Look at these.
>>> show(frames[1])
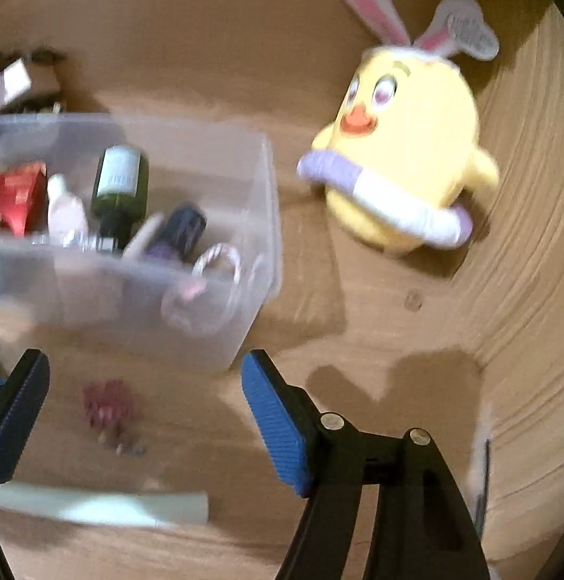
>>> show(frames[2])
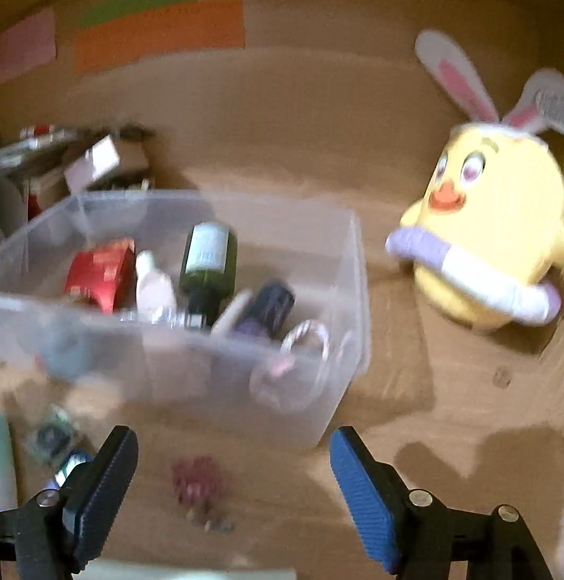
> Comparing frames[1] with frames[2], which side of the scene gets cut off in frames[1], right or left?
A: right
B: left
B
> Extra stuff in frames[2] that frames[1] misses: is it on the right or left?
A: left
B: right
A
